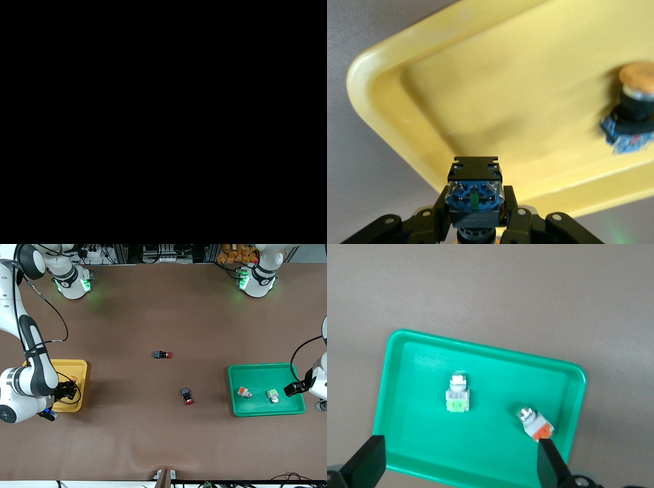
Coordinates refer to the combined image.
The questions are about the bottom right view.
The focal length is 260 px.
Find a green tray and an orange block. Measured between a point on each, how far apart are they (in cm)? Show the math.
Green tray: pixel (489, 452), depth ≈ 46.4 cm
Orange block: pixel (537, 423), depth ≈ 42.3 cm
Difference across the image ≈ 10.0 cm
Depth difference = 46.4 - 42.3 = 4.1 cm
Straight-line distance = sqrt(difference across the image^2 + depth difference^2) = sqrt(10.0^2 + 4.1^2) = 10.8 cm
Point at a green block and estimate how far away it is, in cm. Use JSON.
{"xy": [457, 394], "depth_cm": 43.1}
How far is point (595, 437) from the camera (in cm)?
44.5
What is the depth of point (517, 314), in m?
0.442
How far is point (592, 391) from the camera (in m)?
0.439
